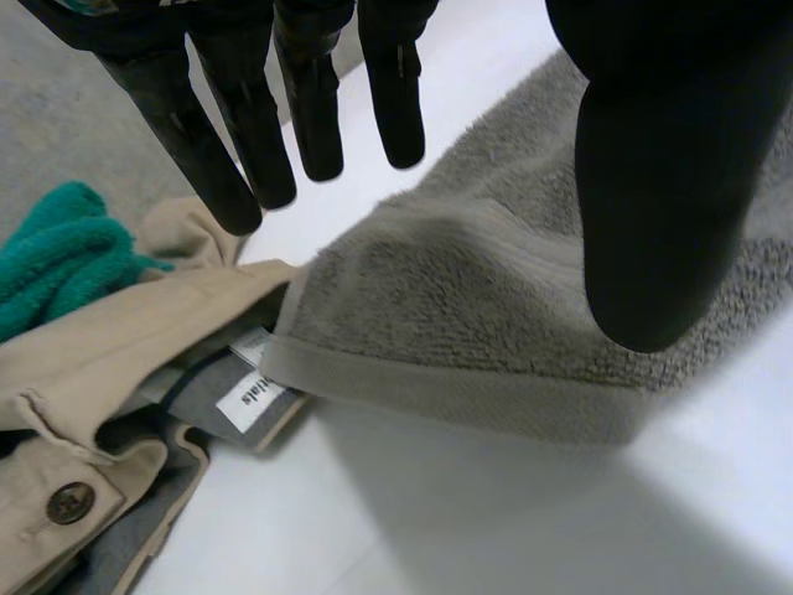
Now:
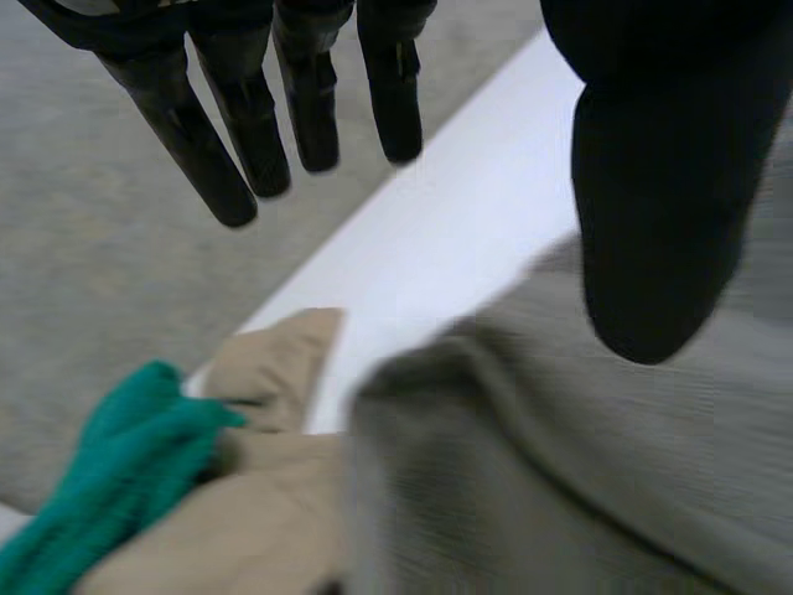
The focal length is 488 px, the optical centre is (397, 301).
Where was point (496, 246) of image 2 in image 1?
[434, 118]
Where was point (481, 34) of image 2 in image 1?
out of view
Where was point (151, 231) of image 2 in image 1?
[87, 86]
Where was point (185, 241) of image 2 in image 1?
[124, 103]
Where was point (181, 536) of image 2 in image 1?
[86, 319]
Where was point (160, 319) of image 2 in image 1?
[94, 184]
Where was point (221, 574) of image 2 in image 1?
[120, 341]
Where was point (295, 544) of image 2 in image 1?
[195, 318]
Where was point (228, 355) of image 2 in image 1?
[160, 211]
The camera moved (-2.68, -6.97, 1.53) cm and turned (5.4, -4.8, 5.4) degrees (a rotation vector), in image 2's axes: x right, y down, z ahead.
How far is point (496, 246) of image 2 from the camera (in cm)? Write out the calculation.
Same point in image 1: (434, 118)
Lens distortion: small
Without the rotation = (434, 118) rotated by (-5.4, 4.8, -5.4) degrees = (459, 163)
Shift in y = 163 - 246 = -83 px
Pixels from centre = 163 - 301 = -138 px
Depth = (focal length * move down - pixels from centre * move ahead) / shift = (488 * (-6.97) - (-138) * 1.53) / (-83) = (-3401.36 - (-211.14)) / (-83) = -3190.22 / (-83) = 38.4 cm
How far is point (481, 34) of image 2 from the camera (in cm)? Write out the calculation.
Same point in image 1: out of view, so can't triangulate
Depth by eye: about 64.7 cm
